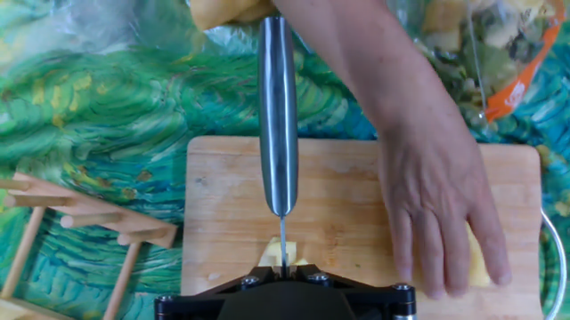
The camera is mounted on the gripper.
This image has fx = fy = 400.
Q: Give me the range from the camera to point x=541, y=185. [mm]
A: 381 mm
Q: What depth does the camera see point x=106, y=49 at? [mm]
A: 385 mm
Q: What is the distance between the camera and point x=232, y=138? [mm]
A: 380 mm
